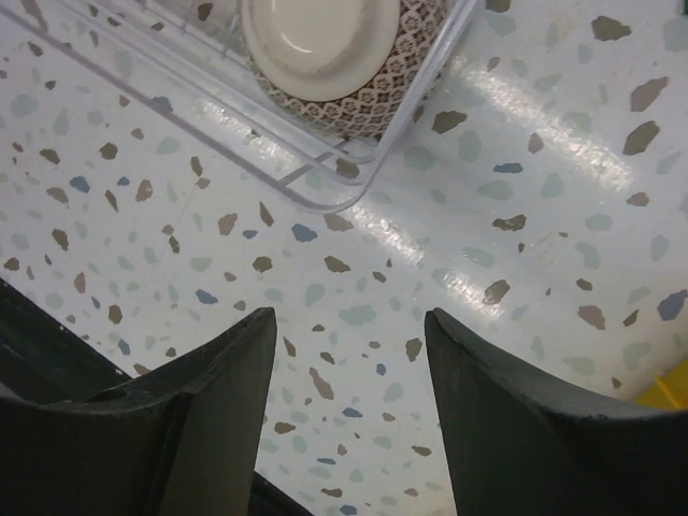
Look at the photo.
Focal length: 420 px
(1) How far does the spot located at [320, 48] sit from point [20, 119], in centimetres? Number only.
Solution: 29.0
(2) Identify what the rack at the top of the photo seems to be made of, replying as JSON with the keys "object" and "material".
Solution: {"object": "rack", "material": "clear plastic"}
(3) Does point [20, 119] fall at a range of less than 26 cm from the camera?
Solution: No.
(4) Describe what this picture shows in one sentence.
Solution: Two dark gripper fingers point toward a speckled terrazzo-patterned surface, with a see-through rack holding pale, patterned round dishware at the top and a bit of something yellow at the right edge.
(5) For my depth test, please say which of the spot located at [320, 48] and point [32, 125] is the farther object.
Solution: point [32, 125]
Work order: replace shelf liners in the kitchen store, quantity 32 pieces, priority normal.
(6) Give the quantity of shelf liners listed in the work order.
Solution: The work order lists 32 pieces.
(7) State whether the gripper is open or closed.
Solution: The gripper is open.
